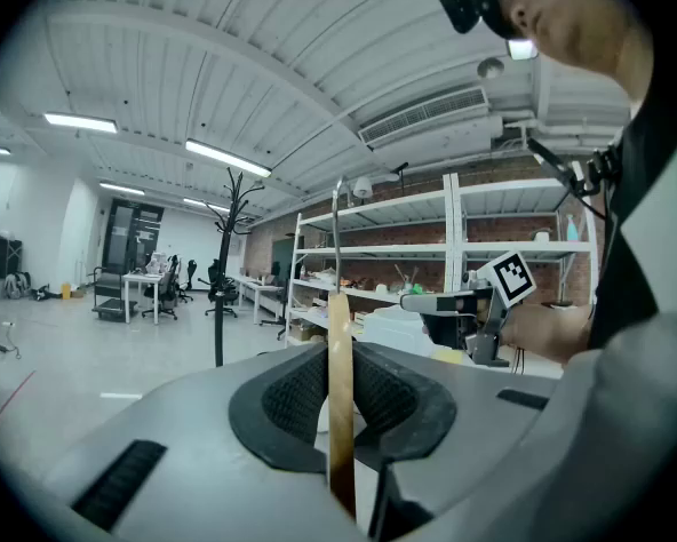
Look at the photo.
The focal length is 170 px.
Report the depth value at the point at <252, 295>. Use feet. A rough figure will do. Tell me briefly.
Close to 16 ft.
Could you figure out which of the point at <273, 213> and the point at <280, 156> is farther away? Answer in a sentence.
The point at <273, 213> lies farther out.
What's the z-distance of the point at <279, 135> from the camera in feet? A rough figure will do. Tell me briefly.
6 ft, roughly.
I want the one farther from the camera, the point at <447, 225> or the point at <183, 248>. Tell me briefly.
The point at <183, 248>, by depth.
Has the point at <305, 312> got more than 4 ft of space between it and the camera?
yes
How far apart are the point at <183, 248> and the point at <279, 135> in real space, point to point in feet? A rough figure will do. Tell me briefly.
Roughly 16 ft in a straight line.
What's the spatial distance between the point at <447, 225> and the point at <305, 312> in feet? A rough figure will do. Tell me briefly.
roughly 6 ft
Give an estimate of the distance between the point at <280, 156> and the point at <273, 213>. Use feet. A rough figure will do. Tell me briefly.
8 ft or so.
